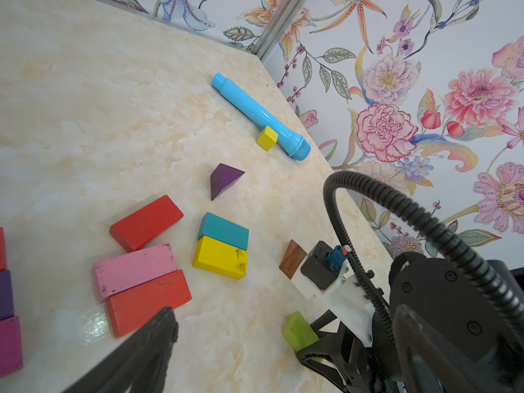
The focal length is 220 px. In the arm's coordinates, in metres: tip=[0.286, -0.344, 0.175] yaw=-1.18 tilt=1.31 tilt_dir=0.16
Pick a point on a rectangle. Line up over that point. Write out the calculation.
Rectangle: at (133, 306)
Going straight down, the gripper lands at: (159, 367)
Error right in the image ≈ -0.038 m
Error up in the image ≈ 0.034 m
Image right, in the arm's axes = (cos(yaw), sin(yaw)) = (cos(-1.18), sin(-1.18)) = (0.381, -0.925)
Image up, in the arm's axes = (-sin(yaw), cos(yaw)) = (0.925, 0.381)
Move = error right × image right + error up × image up = -0.038 × (0.381, -0.925) + 0.034 × (0.925, 0.381) = (0.017, 0.048) m
Goal = tip + move = (0.286, -0.344) + (0.017, 0.048) = (0.303, -0.296) m
Distance to move = √(0.017² + 0.048²) = 0.051 m
Lined up to begin with (within 0.02 m)? 0.051 ≥ 0.02, so no
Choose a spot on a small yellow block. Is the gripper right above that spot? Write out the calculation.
Small yellow block: at (220, 258)
Going straight down, the gripper lands at: (159, 367)
Error right in the image ≈ 0.026 m
Error up in the image ≈ 0.094 m
Image right, in the arm's axes = (cos(yaw), sin(yaw)) = (cos(-1.18), sin(-1.18)) = (0.381, -0.925)
Image up, in the arm's axes = (-sin(yaw), cos(yaw)) = (0.925, 0.381)
Move = error right × image right + error up × image up = 0.026 × (0.381, -0.925) + 0.094 × (0.925, 0.381) = (0.097, 0.012) m
Goal = tip + move = (0.286, -0.344) + (0.097, 0.012) = (0.383, -0.332) m
Distance to move = √(0.097² + 0.012²) = 0.098 m
Lined up (within 0.02 m)? 0.098 ≥ 0.02, so no
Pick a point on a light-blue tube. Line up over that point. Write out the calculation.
Light-blue tube: at (293, 142)
Going straight down, the gripper lands at: (159, 367)
Error right in the image ≈ 0.119 m
Error up in the image ≈ 0.363 m
Image right, in the arm's axes = (cos(yaw), sin(yaw)) = (cos(-1.18), sin(-1.18)) = (0.381, -0.925)
Image up, in the arm's axes = (-sin(yaw), cos(yaw)) = (0.925, 0.381)
Move = error right × image right + error up × image up = 0.119 × (0.381, -0.925) + 0.363 × (0.925, 0.381) = (0.381, 0.028) m
Goal = tip + move = (0.286, -0.344) + (0.381, 0.028) = (0.667, -0.316) m
Distance to move = √(0.381² + 0.028²) = 0.382 m
Lined up to begin with (within 0.02 m)? 0.382 ≥ 0.02, so no
